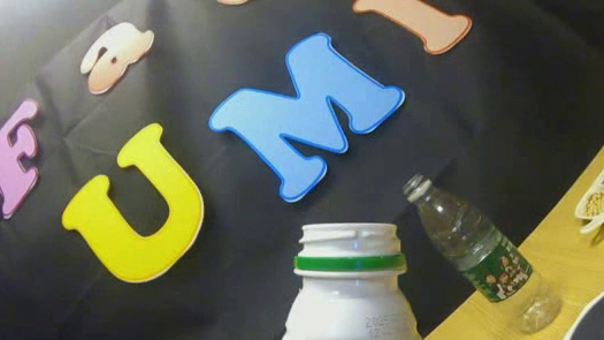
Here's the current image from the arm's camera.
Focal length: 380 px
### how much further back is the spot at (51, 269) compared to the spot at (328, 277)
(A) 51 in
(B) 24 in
B

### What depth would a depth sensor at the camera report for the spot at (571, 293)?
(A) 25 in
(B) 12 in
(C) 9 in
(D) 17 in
B

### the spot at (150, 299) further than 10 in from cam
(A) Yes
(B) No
A

